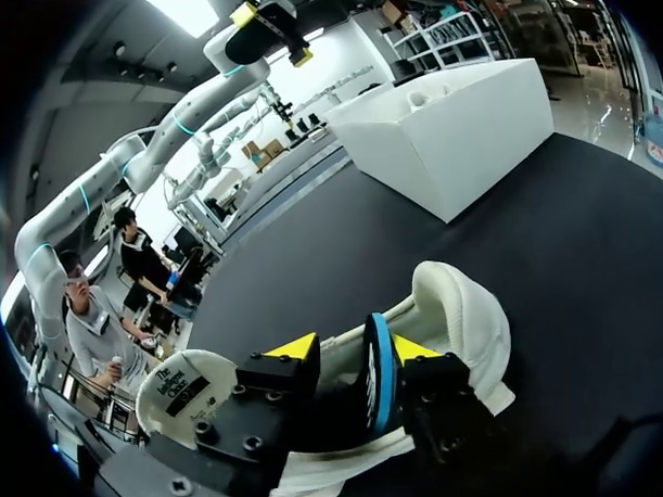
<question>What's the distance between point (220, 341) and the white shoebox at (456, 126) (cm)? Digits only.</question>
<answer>53.4</answer>
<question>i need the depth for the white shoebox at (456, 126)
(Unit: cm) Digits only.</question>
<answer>19.1</answer>
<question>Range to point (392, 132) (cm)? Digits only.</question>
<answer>21.6</answer>
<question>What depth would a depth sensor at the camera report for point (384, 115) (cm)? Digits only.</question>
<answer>51.2</answer>
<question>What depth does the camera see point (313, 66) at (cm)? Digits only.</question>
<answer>315.3</answer>
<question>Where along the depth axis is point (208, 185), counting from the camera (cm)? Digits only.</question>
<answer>390.6</answer>
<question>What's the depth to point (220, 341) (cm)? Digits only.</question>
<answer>41.0</answer>
